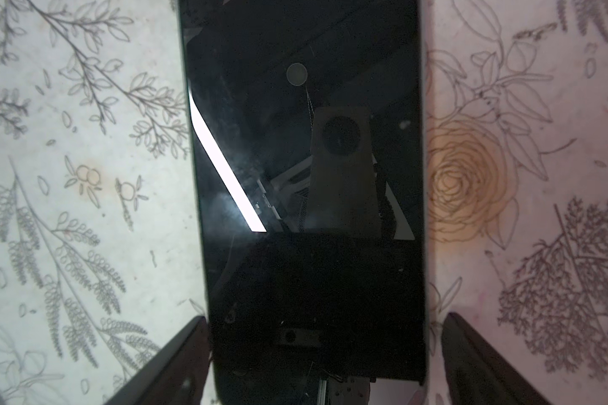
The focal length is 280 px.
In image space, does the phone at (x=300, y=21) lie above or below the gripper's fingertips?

above

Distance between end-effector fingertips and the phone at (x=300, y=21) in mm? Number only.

94

